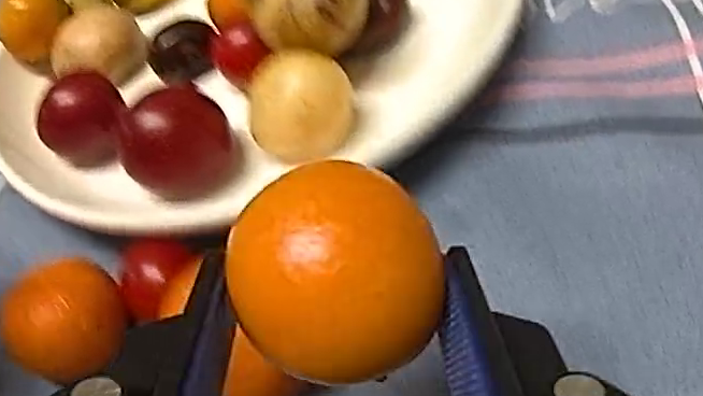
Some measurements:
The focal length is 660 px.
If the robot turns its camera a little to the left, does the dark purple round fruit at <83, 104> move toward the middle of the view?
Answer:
yes
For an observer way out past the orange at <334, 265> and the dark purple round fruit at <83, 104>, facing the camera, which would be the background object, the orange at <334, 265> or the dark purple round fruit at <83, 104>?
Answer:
the orange
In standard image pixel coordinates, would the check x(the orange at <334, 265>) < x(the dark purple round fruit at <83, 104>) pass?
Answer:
no
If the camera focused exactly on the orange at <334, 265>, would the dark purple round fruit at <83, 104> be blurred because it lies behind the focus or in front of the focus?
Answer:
behind the focus
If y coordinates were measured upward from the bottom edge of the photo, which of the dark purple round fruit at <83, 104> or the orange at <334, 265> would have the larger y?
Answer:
the dark purple round fruit
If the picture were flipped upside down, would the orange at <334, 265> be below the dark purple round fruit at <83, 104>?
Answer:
no
